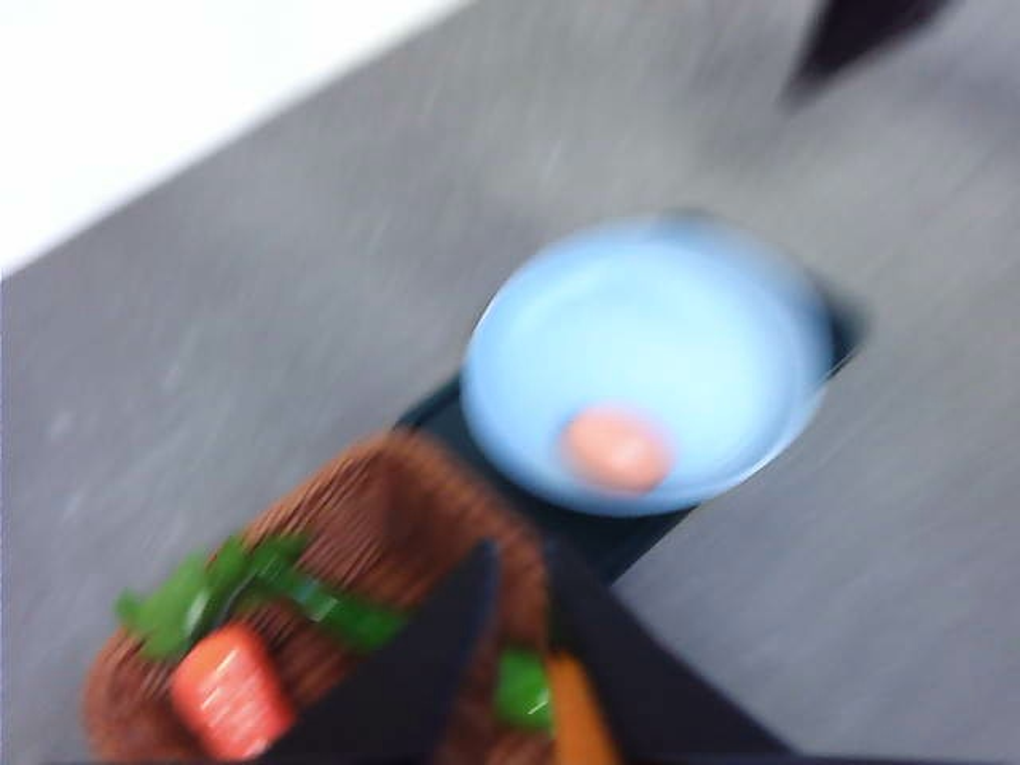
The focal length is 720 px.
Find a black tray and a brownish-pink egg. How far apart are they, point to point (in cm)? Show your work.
Black tray: pixel (611, 542), depth ≈ 39.2 cm
Brownish-pink egg: pixel (617, 450), depth ≈ 38.6 cm
Offset across the image ≈ 5.1 cm
Depth offset = 39.2 - 38.6 = 0.6 cm
Straight-line distance = √(offset across the image² + depth offset²) = √(5.1² + 0.6²) = 5.1 cm
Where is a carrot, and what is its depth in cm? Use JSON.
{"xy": [228, 697], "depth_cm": 31.4}
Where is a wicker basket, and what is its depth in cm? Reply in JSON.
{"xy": [391, 513], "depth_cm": 39.6}
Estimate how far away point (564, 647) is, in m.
0.096
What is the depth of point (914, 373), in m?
0.428
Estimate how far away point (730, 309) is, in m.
0.458
